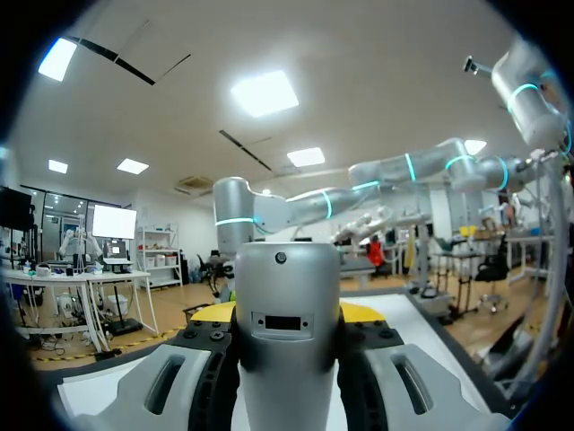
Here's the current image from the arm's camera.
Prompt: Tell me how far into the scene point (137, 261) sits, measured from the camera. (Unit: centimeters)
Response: 348.0

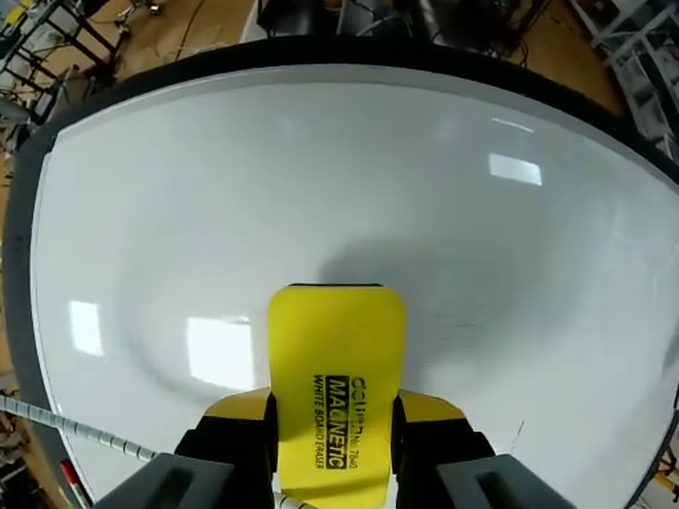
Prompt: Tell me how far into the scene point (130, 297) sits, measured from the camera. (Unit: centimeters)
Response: 15.0

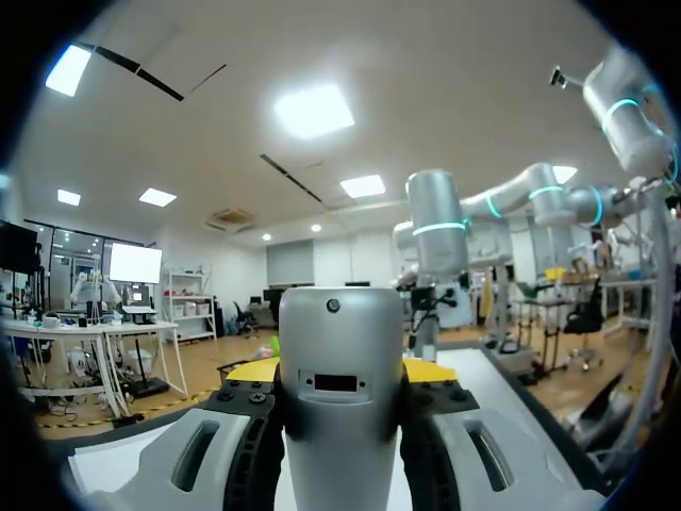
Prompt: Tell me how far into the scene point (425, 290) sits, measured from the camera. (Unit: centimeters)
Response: 36.4

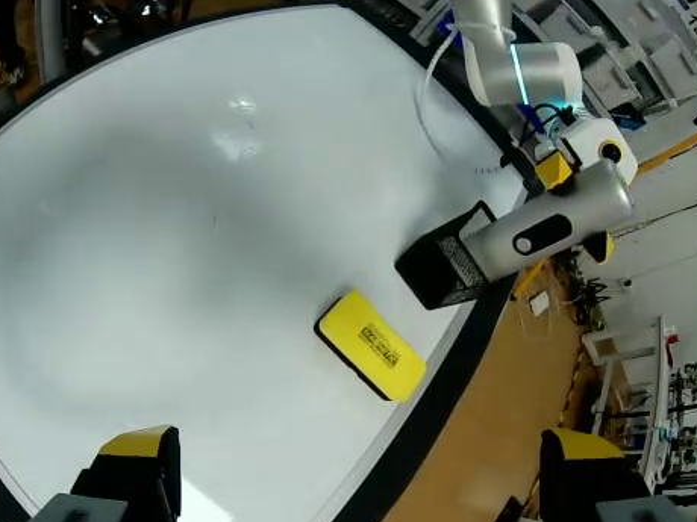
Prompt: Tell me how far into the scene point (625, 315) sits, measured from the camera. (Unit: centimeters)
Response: 210.8

